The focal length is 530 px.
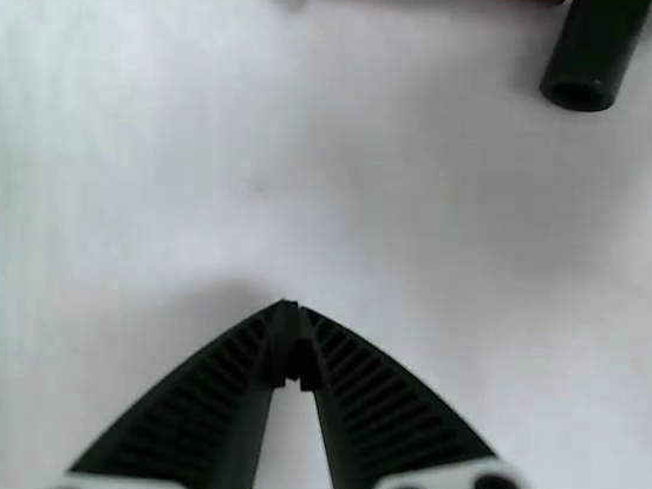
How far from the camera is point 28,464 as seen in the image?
167 millimetres

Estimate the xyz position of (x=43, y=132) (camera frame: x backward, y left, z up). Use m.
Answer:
(-0.179, 0.095, 0.037)

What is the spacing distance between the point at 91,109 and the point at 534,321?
15.9cm

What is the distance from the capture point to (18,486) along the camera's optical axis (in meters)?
0.166

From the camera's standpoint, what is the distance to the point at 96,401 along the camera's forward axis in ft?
0.551

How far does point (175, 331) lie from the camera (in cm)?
16.8

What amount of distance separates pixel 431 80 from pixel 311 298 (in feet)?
0.265

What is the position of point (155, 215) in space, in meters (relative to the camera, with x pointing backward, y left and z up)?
(-0.174, 0.055, 0.009)

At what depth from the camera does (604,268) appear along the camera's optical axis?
0.164m

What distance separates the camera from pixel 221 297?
16.9 centimetres

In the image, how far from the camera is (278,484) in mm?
155

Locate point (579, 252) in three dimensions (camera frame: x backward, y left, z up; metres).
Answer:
(-0.166, -0.079, -0.002)

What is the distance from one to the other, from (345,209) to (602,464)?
0.353ft

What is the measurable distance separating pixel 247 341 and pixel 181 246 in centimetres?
6.3

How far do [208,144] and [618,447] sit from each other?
15.6 cm

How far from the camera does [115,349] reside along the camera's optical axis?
0.169 meters

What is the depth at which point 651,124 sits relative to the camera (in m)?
0.169

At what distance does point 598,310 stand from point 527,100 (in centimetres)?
6.9
